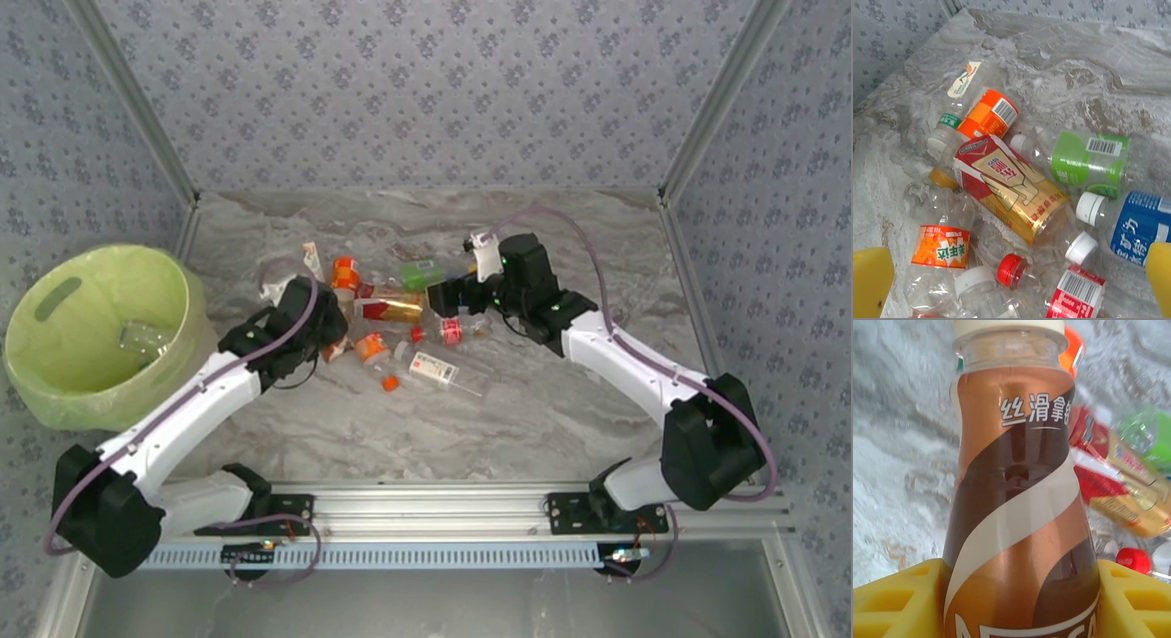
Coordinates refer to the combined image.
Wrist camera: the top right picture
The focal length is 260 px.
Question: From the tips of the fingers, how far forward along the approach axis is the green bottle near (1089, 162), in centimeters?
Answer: 16.7 centimeters

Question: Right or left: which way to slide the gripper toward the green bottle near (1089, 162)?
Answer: Right

